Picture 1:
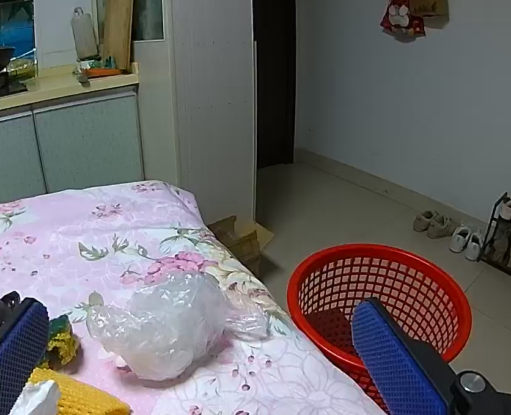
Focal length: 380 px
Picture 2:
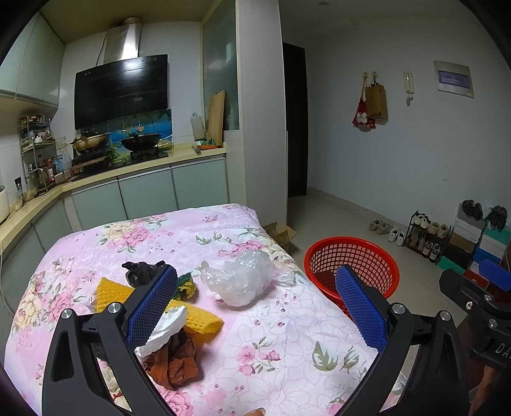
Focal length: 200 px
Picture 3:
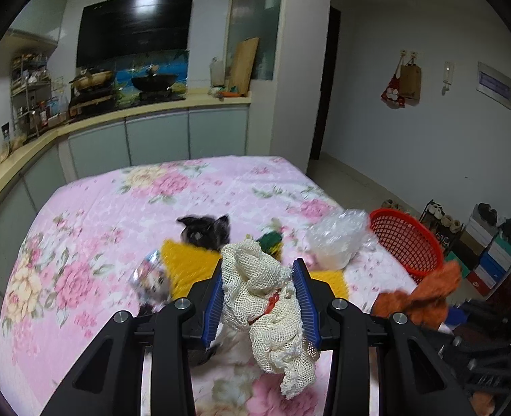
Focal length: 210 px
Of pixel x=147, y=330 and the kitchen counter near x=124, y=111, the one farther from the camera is the kitchen counter near x=124, y=111.
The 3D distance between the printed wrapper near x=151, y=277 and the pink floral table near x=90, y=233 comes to 18 centimeters.
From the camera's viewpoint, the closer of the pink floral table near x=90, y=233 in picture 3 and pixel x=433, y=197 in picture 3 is the pink floral table near x=90, y=233 in picture 3.
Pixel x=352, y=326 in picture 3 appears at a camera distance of 6 centimeters.
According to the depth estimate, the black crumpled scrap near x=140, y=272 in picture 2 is 27 centimeters from the camera.
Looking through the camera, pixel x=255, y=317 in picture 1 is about 32 centimeters away.
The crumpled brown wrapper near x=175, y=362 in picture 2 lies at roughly 15 centimeters from the camera.
